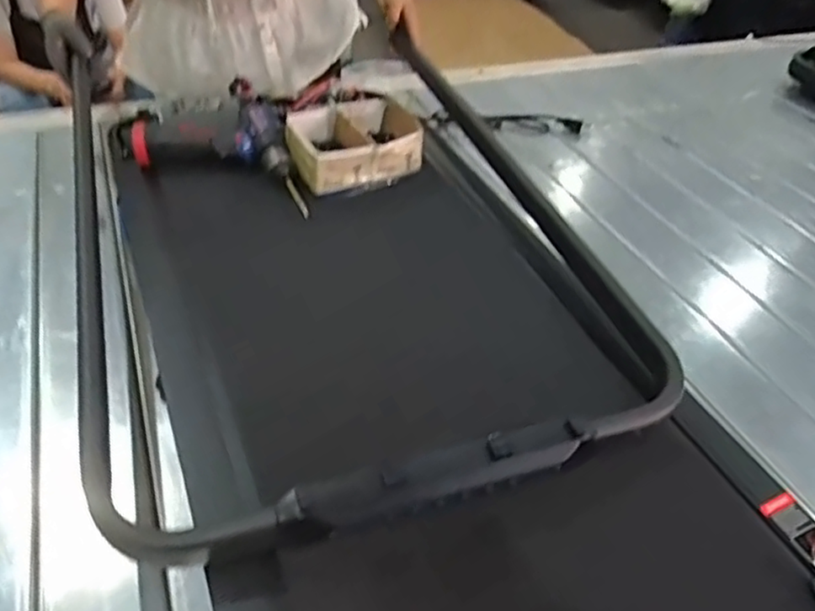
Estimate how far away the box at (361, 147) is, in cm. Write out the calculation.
Endpoints: (290, 156), (423, 129)
True span ≈ 19.6 cm
Span in pixels = √((423 - 290)² + (156 - 129)²) = 136 px
Focal length ≈ 650 px
Depth = focal length × true span / span in pixels = 650 × 19.6 / 136 = 93.7 cm
